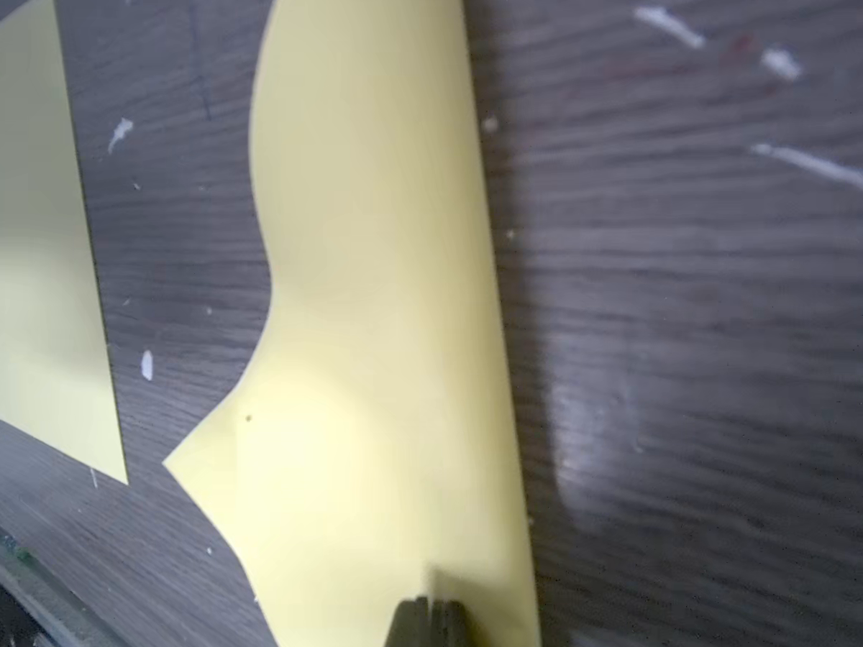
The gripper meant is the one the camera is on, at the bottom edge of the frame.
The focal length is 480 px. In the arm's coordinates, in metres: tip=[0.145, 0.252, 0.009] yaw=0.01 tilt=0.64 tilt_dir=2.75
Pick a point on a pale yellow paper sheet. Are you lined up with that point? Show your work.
Pale yellow paper sheet: at (347, 466)
Going straight down, the gripper lands at: (449, 621)
Gap right in the image ≈ -0.024 m
Gap up in the image ≈ 0.025 m
Image right, in the arm's axes = (cos(yaw), sin(yaw)) = (cos(0.01), sin(0.01)) = (1.000, 0.010)
Image up, in the arm's axes = (-sin(yaw), cos(yaw)) = (-0.010, 1.000)
Move = gap right × image right + gap up × image up = -0.024 × (1.000, 0.010) + 0.025 × (-0.010, 1.000) = (-0.024, 0.025) m
Goal = tip + move = (0.145, 0.252) + (-0.024, 0.025) = (0.121, 0.277) m
Distance to move = √((-0.024)² + 0.025²) = 0.035 m
Lined up (within 0.02 m)? 0.035 ≥ 0.02, so no
